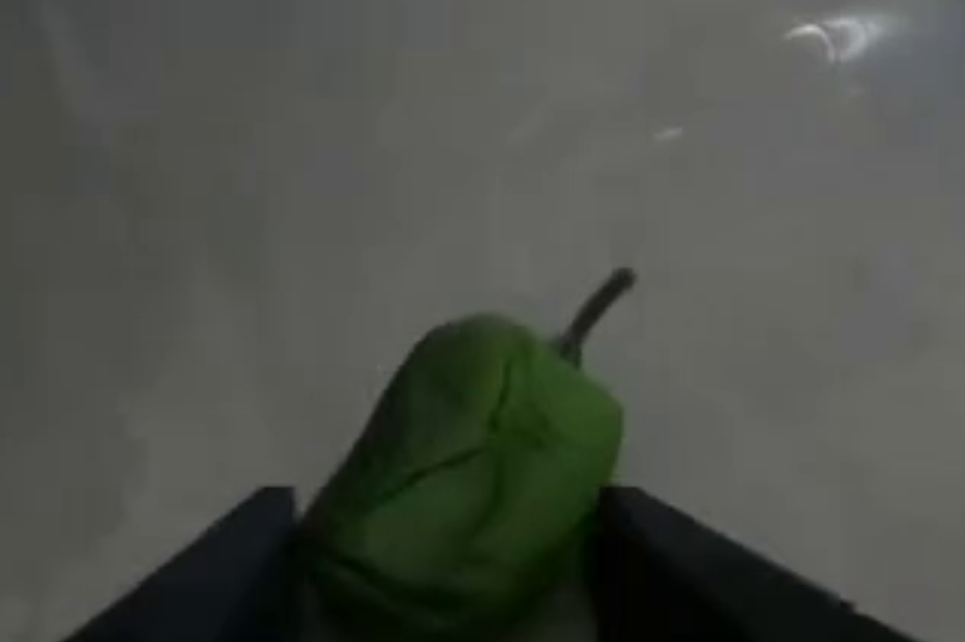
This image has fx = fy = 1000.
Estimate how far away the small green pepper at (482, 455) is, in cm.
10.3
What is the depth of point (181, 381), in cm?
12.4
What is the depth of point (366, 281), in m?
0.131
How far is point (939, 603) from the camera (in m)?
0.107
